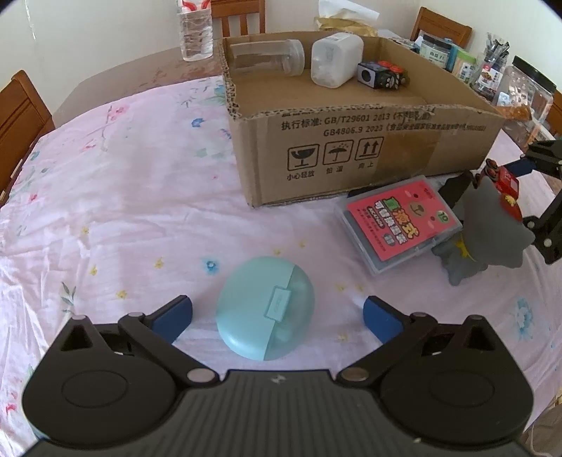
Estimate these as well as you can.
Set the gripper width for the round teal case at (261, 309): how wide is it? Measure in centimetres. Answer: 5.0 centimetres
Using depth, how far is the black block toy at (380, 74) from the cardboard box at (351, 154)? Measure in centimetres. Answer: 19.8 centimetres
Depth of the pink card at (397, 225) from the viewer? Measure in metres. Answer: 0.156 metres
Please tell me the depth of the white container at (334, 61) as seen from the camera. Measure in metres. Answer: 0.246 metres
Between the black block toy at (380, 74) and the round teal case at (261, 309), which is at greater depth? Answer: The black block toy
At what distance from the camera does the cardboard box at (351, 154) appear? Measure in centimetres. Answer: 16.3 centimetres
